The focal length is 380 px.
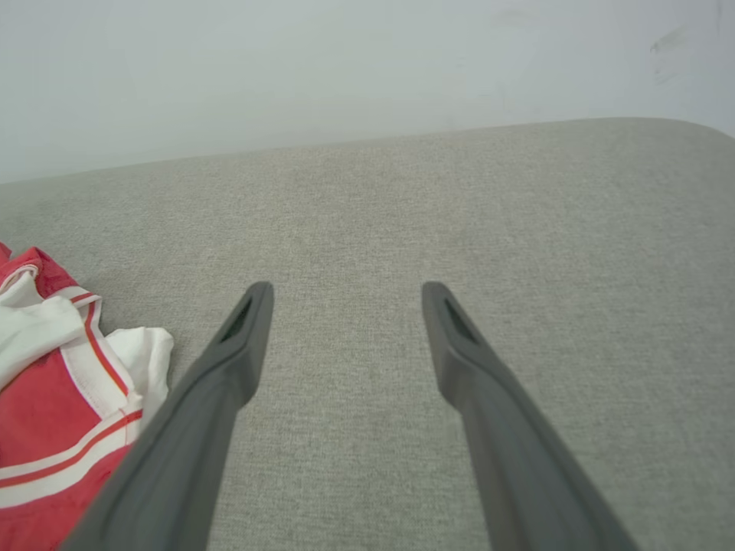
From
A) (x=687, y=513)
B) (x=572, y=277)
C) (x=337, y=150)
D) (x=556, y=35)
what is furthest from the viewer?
(x=556, y=35)

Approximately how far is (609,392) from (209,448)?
19.4 centimetres

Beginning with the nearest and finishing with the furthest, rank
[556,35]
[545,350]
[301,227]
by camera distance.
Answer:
1. [545,350]
2. [301,227]
3. [556,35]

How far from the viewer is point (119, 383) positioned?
18.1 cm

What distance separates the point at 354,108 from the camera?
553 millimetres

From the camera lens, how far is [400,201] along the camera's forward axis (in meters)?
0.305

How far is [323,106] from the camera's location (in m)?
0.552

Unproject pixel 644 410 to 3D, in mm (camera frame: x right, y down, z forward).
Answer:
(131, 64, 182)

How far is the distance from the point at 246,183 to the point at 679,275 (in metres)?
0.344

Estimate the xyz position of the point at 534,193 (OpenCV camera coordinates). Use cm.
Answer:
(13.0, -6.5, 30.1)

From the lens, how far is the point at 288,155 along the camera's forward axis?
1.324 feet

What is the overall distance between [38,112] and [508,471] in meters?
0.809

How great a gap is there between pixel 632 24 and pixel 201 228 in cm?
57.4

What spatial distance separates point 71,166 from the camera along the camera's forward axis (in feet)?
2.056

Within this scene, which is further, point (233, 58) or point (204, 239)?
point (233, 58)

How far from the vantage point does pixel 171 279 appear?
0.870ft

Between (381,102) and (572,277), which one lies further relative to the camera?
(381,102)

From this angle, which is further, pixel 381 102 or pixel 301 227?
pixel 381 102

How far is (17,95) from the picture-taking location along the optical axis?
539 mm

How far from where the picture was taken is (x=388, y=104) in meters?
0.548

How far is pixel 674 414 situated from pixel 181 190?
16.03 inches

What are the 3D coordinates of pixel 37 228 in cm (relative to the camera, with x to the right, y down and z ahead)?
(-32.7, -4.7, 34.1)

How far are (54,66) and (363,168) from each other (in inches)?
21.02
